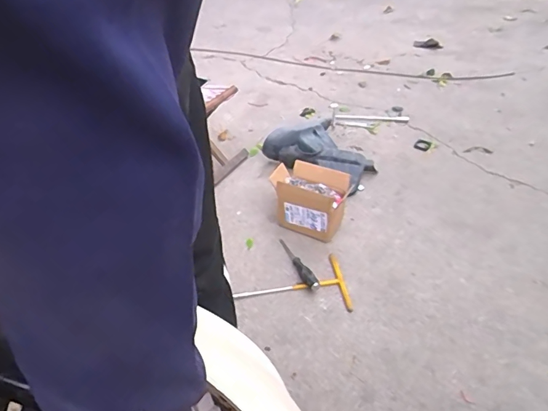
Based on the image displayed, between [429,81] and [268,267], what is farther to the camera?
[429,81]

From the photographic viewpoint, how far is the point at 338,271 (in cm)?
109.4

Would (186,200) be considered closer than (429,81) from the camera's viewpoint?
Yes

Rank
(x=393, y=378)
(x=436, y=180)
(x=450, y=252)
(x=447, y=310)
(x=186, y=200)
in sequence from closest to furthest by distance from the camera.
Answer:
(x=186, y=200) < (x=393, y=378) < (x=447, y=310) < (x=450, y=252) < (x=436, y=180)

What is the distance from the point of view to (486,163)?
1474 mm

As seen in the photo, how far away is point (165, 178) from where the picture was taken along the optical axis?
5.47 inches

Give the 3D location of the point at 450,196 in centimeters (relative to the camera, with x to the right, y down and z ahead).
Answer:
(54.3, -2.8, 130.2)

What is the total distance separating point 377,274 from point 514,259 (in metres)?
0.394

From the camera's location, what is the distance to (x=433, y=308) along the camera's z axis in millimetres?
1026

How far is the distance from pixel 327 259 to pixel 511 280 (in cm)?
46.7

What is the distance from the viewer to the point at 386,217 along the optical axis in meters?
1.271

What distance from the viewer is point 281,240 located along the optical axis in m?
1.176

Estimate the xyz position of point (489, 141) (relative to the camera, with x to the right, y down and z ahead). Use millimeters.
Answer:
(787, -235, 1546)

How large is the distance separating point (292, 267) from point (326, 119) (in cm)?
72.4

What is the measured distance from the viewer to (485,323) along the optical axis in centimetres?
97.8

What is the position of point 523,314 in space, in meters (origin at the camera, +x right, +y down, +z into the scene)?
(0.588, 0.256, 0.997)

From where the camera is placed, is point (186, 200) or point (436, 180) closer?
point (186, 200)

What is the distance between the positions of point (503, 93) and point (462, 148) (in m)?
0.495

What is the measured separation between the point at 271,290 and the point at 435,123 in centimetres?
102.8

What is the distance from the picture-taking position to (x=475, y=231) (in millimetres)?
1218

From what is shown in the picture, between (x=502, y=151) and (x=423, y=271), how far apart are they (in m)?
0.673

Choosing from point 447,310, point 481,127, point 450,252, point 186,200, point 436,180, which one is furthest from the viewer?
point 481,127

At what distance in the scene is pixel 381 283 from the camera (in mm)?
1068
